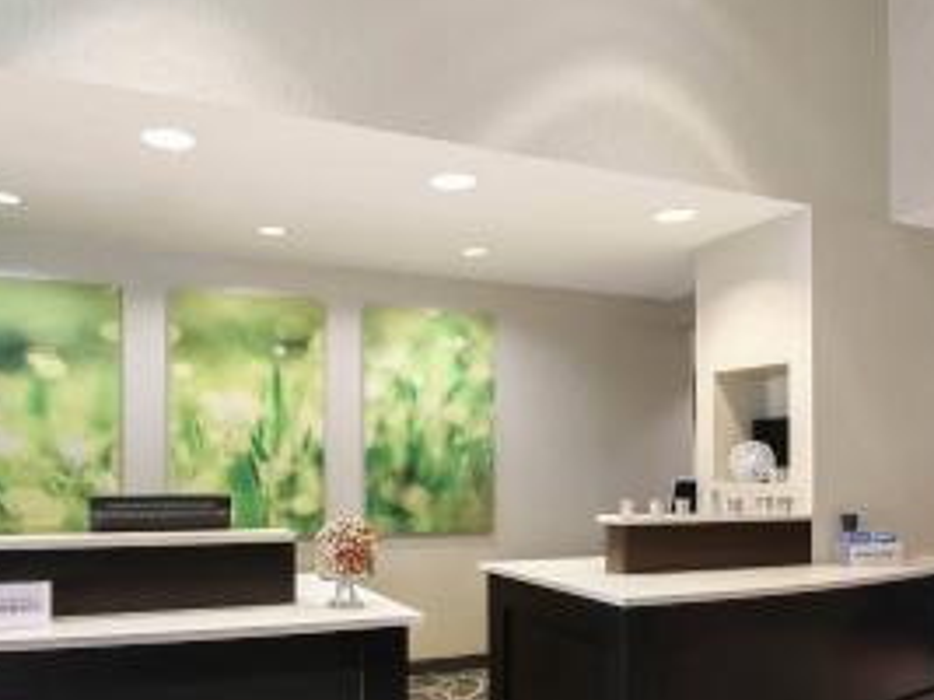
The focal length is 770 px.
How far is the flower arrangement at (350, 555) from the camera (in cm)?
271.3
